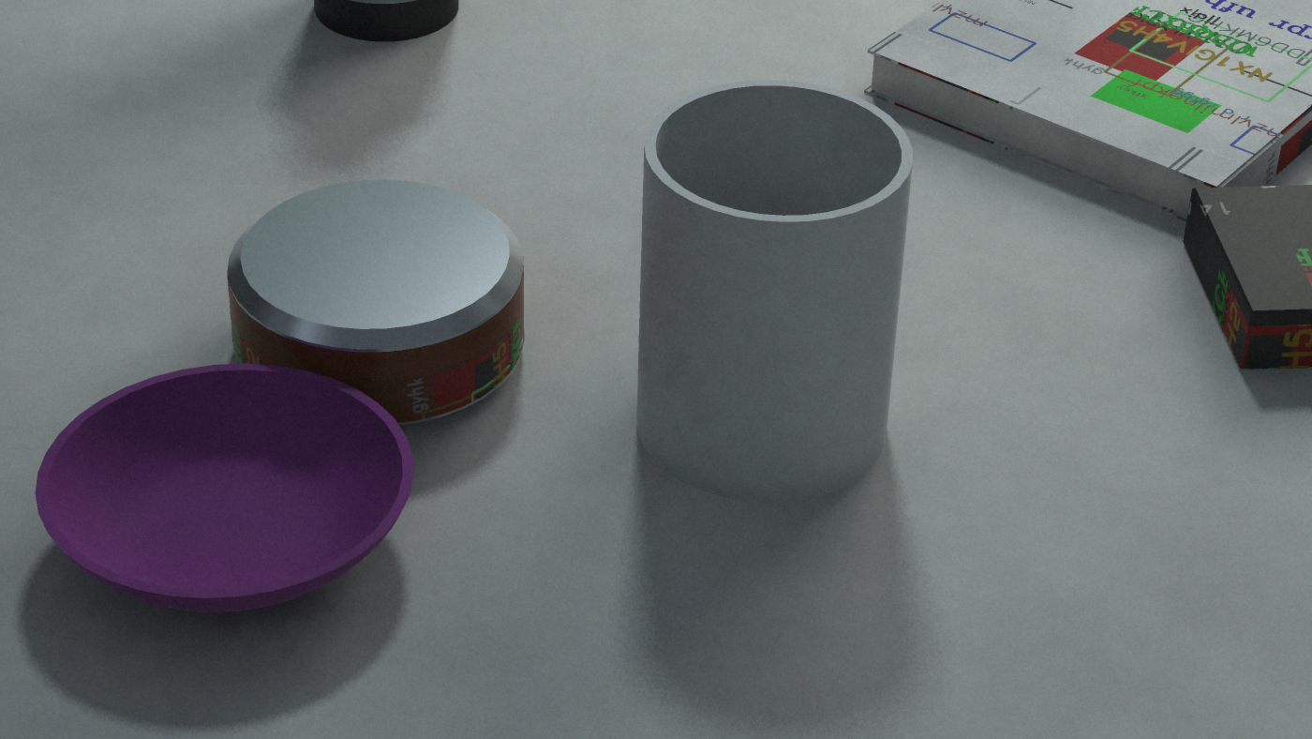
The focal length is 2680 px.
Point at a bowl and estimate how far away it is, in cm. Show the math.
Position in the image: (225, 486)
Edge pixels: (36, 498), (413, 477)
Apparent size = √((413 - 36)² + (498 - 477)²) = 378 px
Real size ≈ 9.8 cm
Depth = focal length · real size / apparent size = 2680 · 9.8 / 378 = 69.5 cm
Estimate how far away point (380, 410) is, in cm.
72.9
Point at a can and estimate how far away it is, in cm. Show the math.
Position in the image: (382, 294)
Edge pixels: (230, 303), (523, 303)
Apparent size = 523 - 230 = 293 px
Real size ≈ 8.3 cm
Depth = focal length · real size / apparent size = 2680 · 8.3 / 293 = 75.9 cm
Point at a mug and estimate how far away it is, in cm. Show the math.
Position in the image: (769, 292)
Edge pixels: (766, 502), (780, 81)
Apparent size = √((780 - 766)² + (502 - 81)²) = 421 px
Real size ≈ 11.6 cm
Depth = focal length · real size / apparent size = 2680 · 11.6 / 421 = 73.8 cm
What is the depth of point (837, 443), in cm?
73.2
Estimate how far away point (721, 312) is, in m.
0.703
